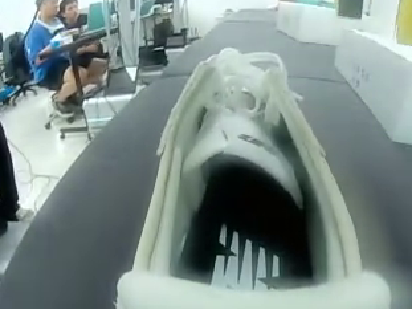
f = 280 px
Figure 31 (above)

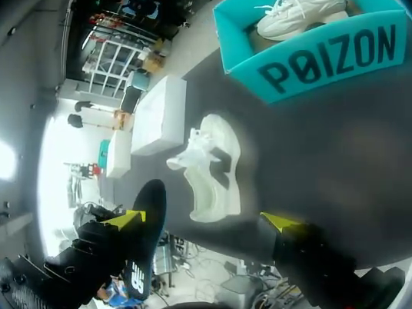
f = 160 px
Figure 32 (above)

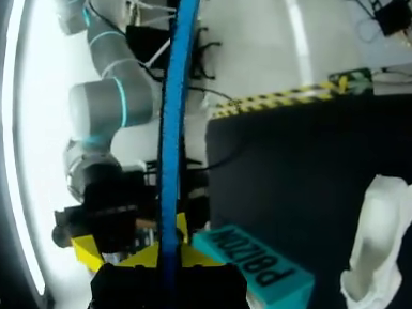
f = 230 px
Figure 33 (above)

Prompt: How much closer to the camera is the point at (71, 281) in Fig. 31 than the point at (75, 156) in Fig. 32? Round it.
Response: 315cm

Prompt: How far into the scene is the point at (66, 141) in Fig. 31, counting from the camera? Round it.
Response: 209cm

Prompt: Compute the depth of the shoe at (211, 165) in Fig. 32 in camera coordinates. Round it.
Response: 37cm

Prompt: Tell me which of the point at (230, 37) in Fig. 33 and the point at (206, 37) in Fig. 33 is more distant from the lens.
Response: the point at (206, 37) in Fig. 33

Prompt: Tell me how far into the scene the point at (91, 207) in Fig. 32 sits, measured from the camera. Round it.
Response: 26cm

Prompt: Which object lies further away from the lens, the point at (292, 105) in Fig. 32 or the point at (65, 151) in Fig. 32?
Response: the point at (65, 151) in Fig. 32

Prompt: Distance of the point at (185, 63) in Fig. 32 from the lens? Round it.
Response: 224cm

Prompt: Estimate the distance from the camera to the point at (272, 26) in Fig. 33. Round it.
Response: 146cm

